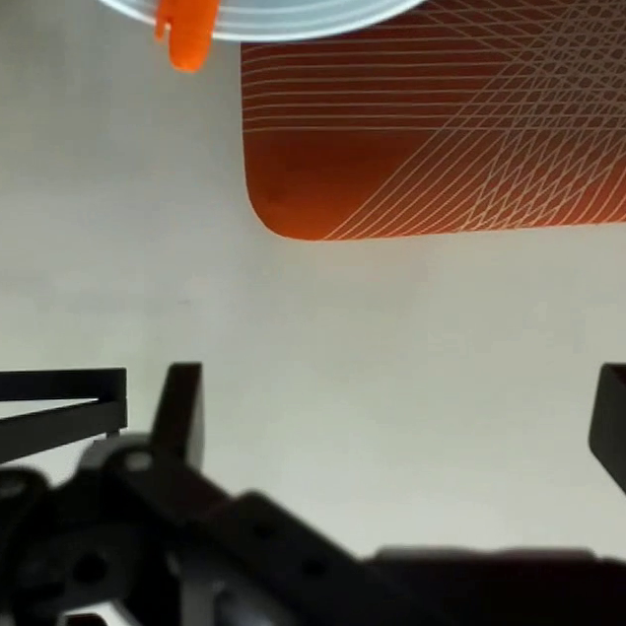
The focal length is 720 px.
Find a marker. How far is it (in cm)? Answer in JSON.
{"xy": [194, 10], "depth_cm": 17.7}
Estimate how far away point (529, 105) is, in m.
0.758
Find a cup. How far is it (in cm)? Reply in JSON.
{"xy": [313, 0], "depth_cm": 19.1}
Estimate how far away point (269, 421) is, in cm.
99.4
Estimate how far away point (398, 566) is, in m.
0.098
